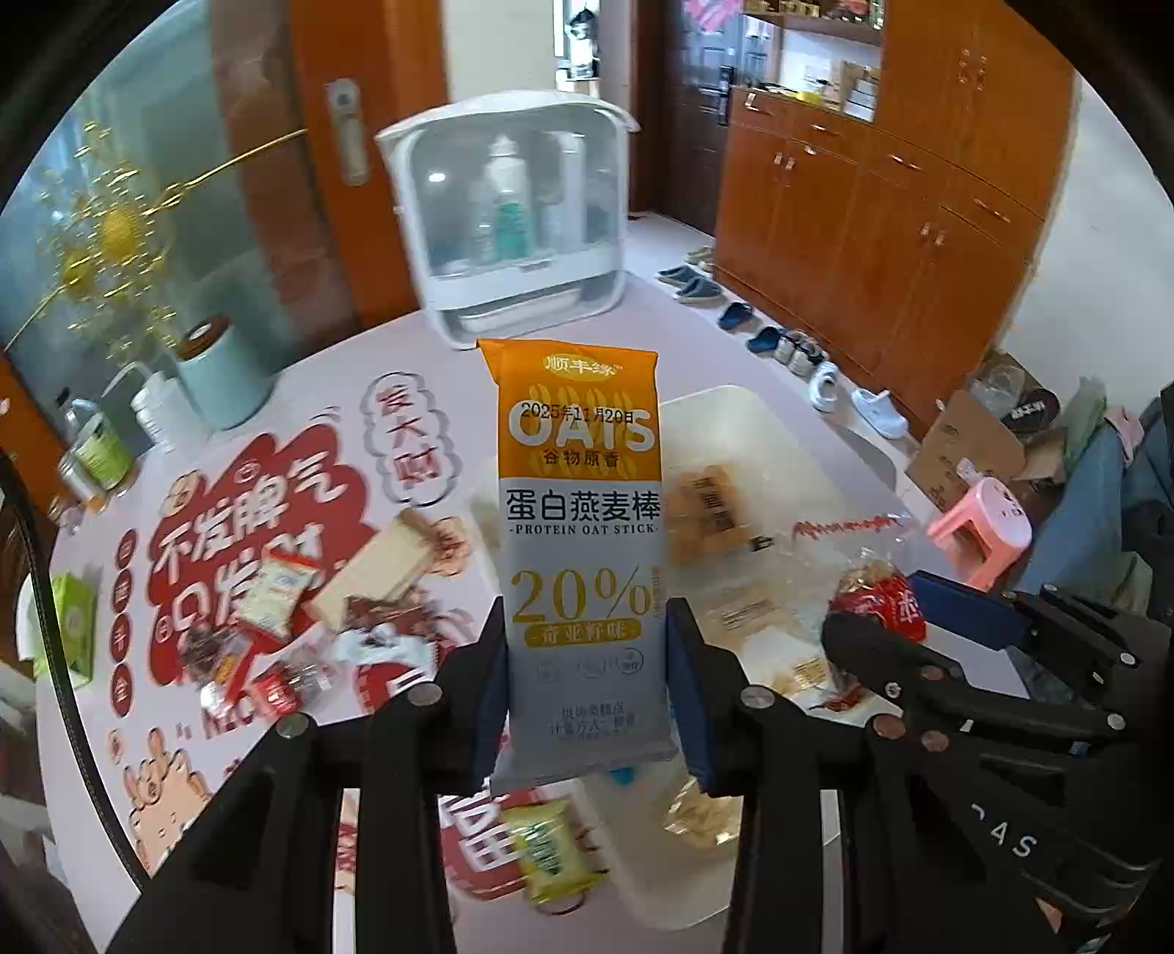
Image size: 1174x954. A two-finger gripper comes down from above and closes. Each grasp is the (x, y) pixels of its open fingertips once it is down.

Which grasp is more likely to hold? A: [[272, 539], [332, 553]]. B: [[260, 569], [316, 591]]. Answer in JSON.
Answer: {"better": "B", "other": "misses"}

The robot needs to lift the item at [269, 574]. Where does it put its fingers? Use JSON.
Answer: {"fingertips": [[249, 595], [306, 615]]}

